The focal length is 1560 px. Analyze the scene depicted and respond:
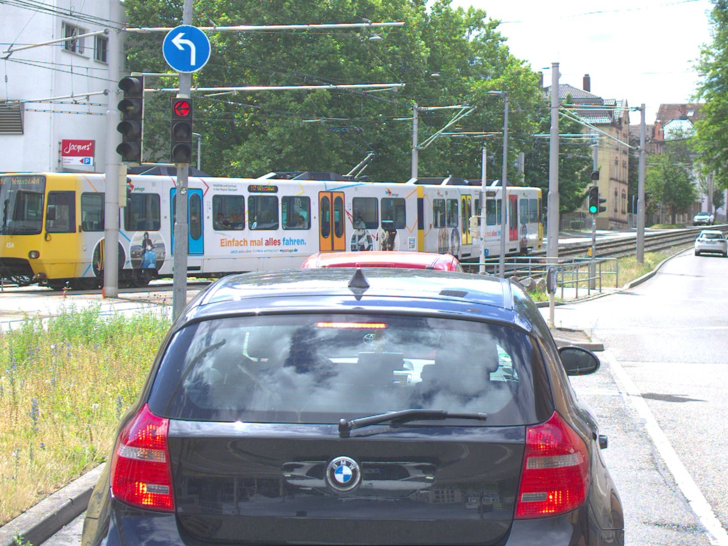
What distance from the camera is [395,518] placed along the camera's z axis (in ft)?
14.3

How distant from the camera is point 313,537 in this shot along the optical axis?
14.3 ft

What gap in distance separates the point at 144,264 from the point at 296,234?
23.2 ft

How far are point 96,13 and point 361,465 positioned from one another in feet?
226

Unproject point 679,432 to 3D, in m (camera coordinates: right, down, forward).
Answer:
(2.63, 1.33, 13.01)

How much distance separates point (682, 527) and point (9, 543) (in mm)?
3685

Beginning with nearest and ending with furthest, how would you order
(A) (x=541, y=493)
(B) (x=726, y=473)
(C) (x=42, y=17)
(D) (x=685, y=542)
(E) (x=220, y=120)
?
(A) (x=541, y=493) < (D) (x=685, y=542) < (B) (x=726, y=473) < (C) (x=42, y=17) < (E) (x=220, y=120)

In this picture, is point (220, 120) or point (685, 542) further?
point (220, 120)

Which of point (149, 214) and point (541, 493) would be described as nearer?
point (541, 493)

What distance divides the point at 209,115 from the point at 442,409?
68789mm

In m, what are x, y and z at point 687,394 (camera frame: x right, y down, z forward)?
(3.37, 1.26, 16.27)

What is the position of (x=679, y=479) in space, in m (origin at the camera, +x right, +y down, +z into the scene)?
(2.12, 1.37, 10.46)

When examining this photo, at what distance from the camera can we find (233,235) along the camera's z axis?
49615 mm

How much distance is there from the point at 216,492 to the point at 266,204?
153 feet

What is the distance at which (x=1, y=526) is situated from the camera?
7.64 m

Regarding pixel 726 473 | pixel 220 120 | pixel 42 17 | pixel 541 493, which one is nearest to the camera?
pixel 541 493

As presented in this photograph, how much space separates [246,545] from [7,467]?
533 cm

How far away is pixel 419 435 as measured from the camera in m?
4.41

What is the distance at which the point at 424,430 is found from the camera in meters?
4.37

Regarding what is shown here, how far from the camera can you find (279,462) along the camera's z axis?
4429 mm

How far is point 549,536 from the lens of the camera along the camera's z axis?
4.42m

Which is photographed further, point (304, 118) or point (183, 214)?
point (304, 118)

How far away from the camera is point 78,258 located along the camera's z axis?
44539mm
